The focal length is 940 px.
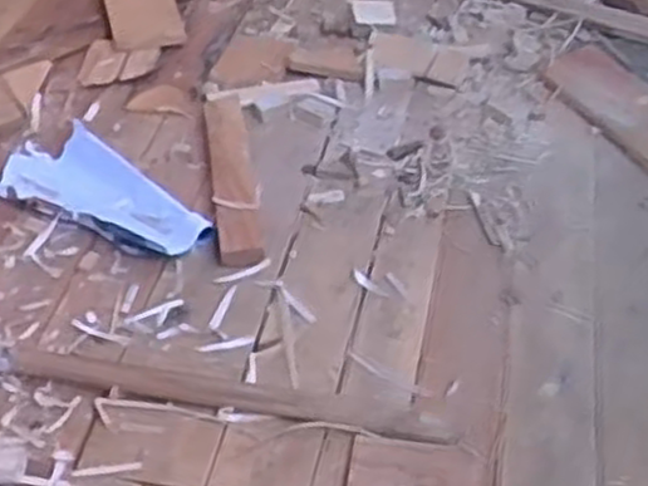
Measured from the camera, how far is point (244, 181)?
3.639ft

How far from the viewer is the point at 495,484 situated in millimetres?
854

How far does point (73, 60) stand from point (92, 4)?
0.562 feet

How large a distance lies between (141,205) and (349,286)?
0.261m

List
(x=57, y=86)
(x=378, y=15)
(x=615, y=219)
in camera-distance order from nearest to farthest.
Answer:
(x=615, y=219) < (x=57, y=86) < (x=378, y=15)

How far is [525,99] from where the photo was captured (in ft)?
4.184

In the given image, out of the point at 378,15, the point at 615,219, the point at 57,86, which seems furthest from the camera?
the point at 378,15

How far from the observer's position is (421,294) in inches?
40.17

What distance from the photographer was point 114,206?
1.089 metres

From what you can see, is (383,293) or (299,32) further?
(299,32)

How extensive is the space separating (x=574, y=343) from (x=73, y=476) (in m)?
0.510

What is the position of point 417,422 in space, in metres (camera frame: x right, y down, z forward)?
(0.089, 0.170, 0.888)

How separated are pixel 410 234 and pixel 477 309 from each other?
0.427ft

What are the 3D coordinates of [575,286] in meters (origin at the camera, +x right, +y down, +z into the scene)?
(0.278, 0.049, 1.033)

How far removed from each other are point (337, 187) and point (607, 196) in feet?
1.099

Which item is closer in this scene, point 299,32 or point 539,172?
point 539,172

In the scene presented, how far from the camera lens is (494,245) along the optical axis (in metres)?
1.082

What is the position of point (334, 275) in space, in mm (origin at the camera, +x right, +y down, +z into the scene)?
(12, 36, 1038)

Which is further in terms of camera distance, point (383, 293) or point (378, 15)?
point (378, 15)

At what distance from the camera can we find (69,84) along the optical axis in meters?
1.254

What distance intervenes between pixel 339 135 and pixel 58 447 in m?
0.540

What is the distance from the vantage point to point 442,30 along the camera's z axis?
4.505 feet

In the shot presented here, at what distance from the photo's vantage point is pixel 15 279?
101.1 centimetres
